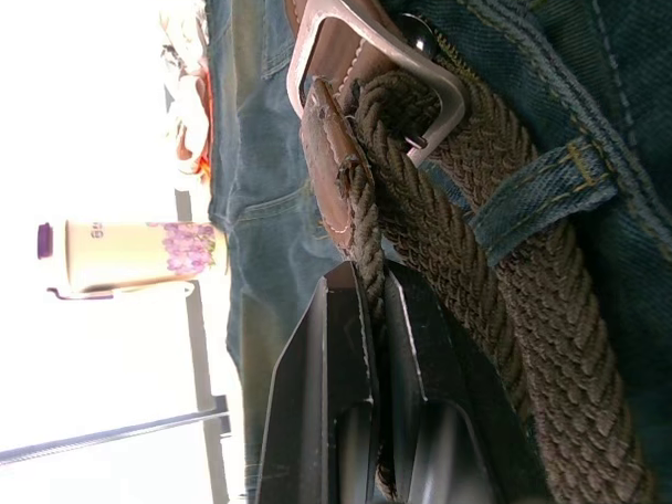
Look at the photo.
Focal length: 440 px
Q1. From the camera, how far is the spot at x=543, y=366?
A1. 9.0 cm

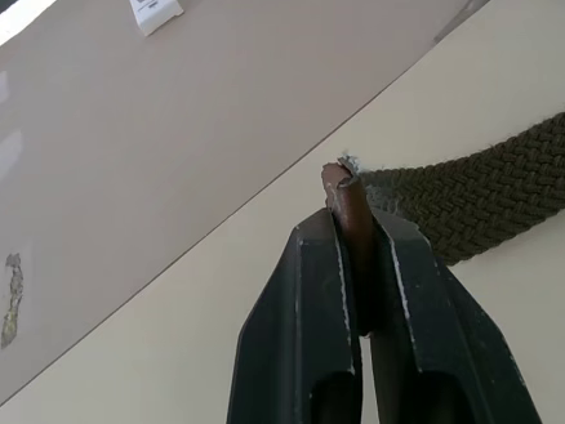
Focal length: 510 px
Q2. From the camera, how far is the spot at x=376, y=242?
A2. 8.2 cm

